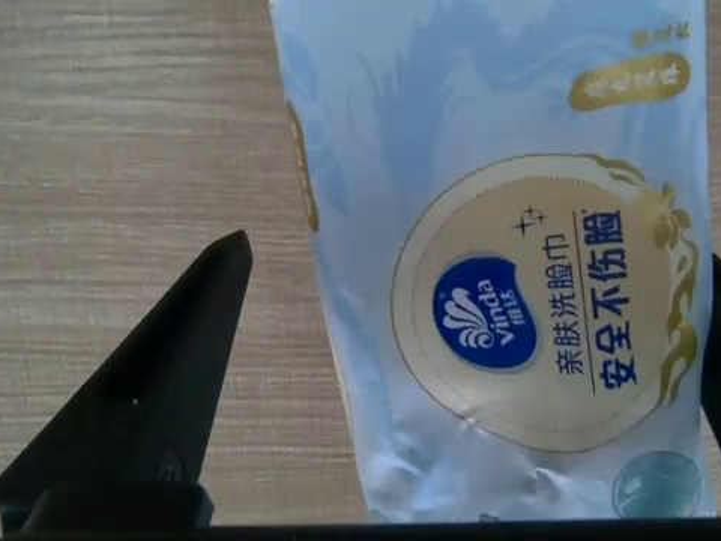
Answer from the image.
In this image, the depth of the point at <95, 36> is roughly 18.4 cm.
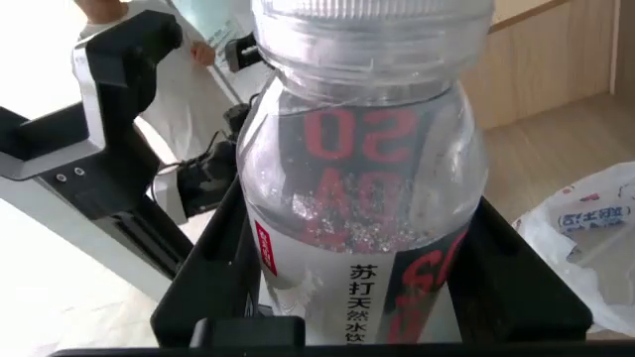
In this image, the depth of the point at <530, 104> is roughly 71.8 cm.
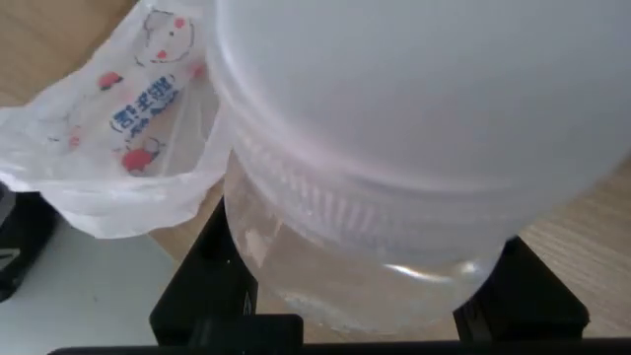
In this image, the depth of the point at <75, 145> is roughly 35.9 cm.
